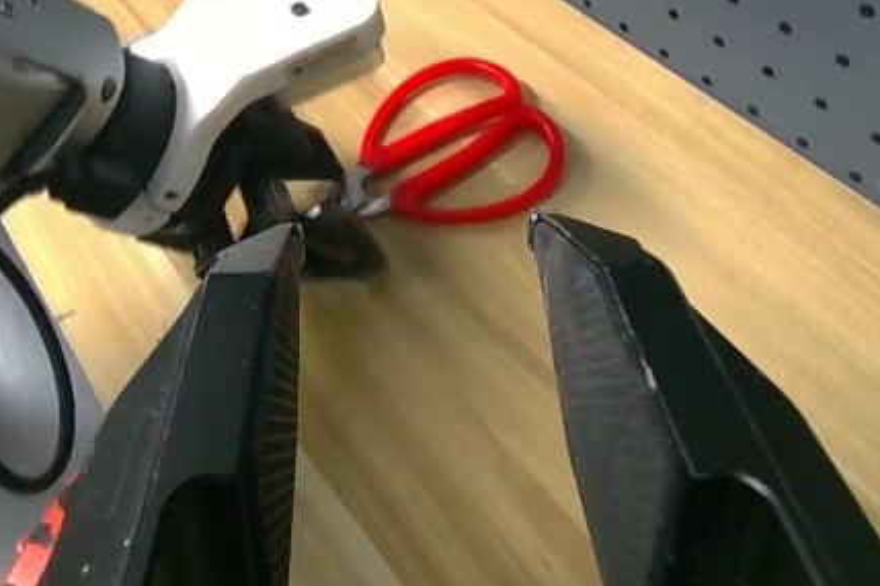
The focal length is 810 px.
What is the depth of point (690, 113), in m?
0.383
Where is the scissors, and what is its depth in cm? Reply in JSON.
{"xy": [501, 117], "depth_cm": 38.7}
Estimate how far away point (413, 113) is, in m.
0.406
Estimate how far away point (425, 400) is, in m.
0.325
